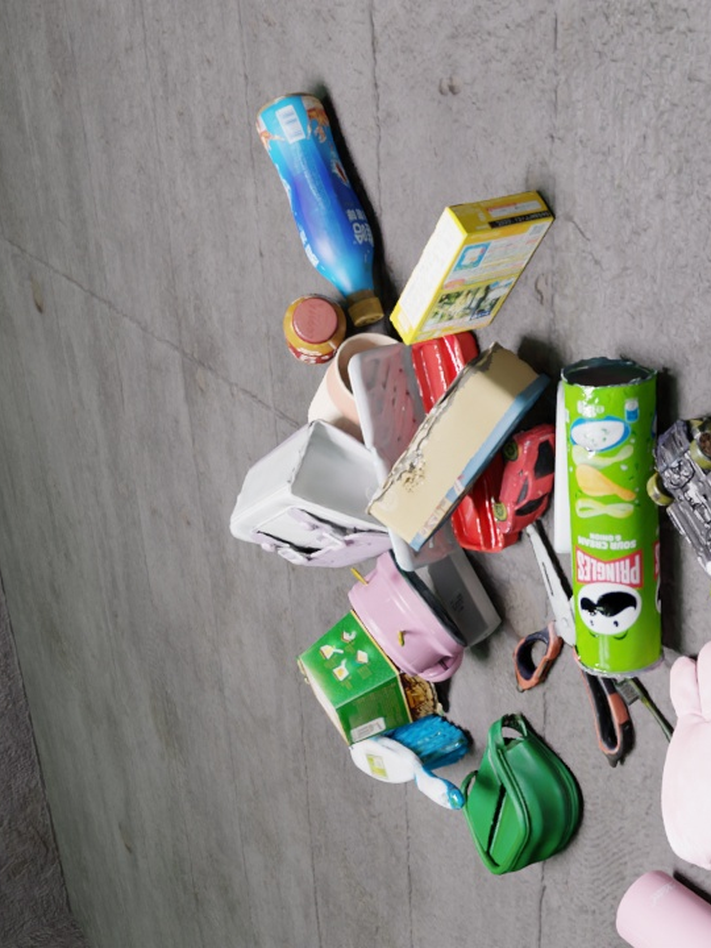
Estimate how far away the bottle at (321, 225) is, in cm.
112.6
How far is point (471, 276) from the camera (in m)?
0.936
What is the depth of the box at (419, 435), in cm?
106.6
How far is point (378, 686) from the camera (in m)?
1.195
